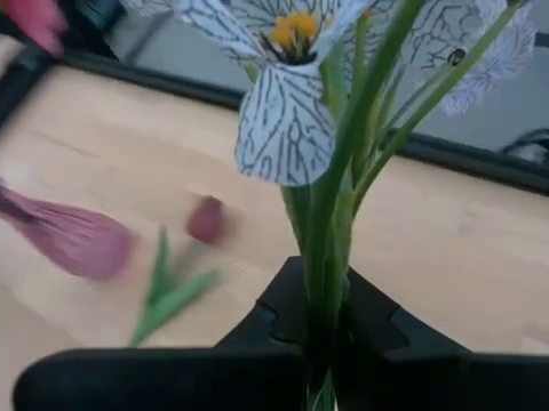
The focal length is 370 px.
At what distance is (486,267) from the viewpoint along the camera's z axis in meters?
0.30

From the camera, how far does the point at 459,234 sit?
0.31 metres

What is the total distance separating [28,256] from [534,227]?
522mm

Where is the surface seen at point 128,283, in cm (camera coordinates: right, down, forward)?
(-15.0, 8.1, 38.0)

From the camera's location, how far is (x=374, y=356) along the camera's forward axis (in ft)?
0.20

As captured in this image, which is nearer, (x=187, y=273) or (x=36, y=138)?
(x=187, y=273)

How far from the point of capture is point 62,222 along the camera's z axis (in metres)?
0.34

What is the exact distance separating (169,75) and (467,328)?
435 millimetres

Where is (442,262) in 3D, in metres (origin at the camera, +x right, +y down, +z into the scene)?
(0.143, 0.048, 0.309)

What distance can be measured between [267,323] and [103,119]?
0.51 metres

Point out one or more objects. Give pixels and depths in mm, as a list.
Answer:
- white heads (284,114): 58 mm

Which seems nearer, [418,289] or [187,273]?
[418,289]

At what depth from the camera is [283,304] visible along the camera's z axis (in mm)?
73

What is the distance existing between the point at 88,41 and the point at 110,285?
403 millimetres

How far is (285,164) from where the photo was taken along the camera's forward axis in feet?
0.20

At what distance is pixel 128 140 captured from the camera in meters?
0.47

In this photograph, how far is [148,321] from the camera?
34.9 centimetres

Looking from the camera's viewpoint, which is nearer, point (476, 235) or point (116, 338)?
point (476, 235)
